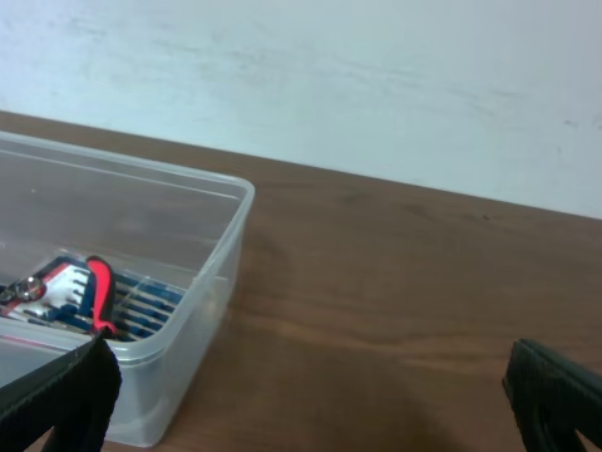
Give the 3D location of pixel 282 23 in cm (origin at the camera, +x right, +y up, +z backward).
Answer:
(-2.2, 24.9, -49.8)

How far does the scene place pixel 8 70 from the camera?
1.940ft

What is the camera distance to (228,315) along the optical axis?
33.8cm

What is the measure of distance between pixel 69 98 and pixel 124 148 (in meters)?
0.125

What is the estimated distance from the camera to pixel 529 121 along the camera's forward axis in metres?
0.509

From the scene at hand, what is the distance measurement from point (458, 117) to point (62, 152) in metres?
0.447

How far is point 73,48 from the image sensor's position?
0.560 meters

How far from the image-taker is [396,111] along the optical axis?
0.529 meters

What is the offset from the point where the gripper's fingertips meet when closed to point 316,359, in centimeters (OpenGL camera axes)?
(1.1, -6.7, -21.5)

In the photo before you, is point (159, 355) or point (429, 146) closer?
point (159, 355)

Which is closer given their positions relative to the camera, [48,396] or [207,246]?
[48,396]

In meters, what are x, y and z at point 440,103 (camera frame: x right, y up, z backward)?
(0.179, 0.156, -0.514)

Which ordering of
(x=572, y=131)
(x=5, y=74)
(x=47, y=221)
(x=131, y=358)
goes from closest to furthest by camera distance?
1. (x=131, y=358)
2. (x=47, y=221)
3. (x=572, y=131)
4. (x=5, y=74)

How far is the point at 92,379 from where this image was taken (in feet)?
0.287

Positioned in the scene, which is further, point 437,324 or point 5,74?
point 5,74

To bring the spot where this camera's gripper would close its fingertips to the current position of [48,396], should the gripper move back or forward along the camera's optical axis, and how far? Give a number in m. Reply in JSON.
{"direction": "back", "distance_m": 0.021}

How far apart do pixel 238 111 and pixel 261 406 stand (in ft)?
1.341

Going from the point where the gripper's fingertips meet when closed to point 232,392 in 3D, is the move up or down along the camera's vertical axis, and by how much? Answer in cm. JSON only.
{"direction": "down", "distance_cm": 7.8}

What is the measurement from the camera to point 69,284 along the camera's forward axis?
319mm

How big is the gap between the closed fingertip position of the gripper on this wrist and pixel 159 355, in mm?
121

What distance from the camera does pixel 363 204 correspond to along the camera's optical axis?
53.6cm

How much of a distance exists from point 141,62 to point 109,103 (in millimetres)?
84

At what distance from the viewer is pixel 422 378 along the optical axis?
1.003 feet

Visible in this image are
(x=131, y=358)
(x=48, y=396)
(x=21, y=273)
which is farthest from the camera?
(x=21, y=273)

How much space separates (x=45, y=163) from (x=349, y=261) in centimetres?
29.1

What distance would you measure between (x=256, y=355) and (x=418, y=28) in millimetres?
409

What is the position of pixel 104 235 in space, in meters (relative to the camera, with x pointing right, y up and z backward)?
(-0.179, -0.009, -0.375)
